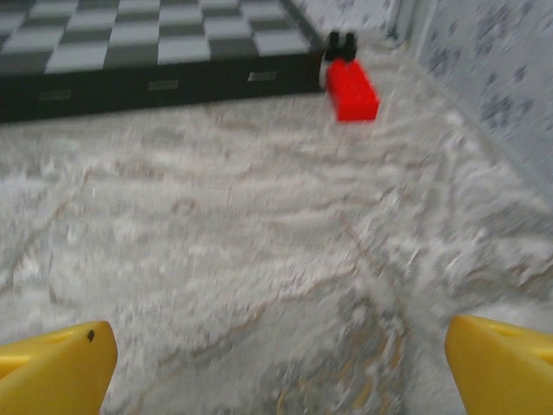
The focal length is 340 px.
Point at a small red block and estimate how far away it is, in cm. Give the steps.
Position in the image: (352, 90)
Opposite edges: (332, 97), (371, 84)
Span in the image = √((371 - 332)² + (97 - 84)²) = 41 px
Actual span ≈ 3.3 cm
Distance = focal length × actual span / span in the image = 340 × 3.3 / 41 = 27.4 cm
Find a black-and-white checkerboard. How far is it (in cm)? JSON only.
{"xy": [147, 43], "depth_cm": 27.6}
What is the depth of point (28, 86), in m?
0.243
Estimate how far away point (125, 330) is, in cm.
15.6
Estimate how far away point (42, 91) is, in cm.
24.8
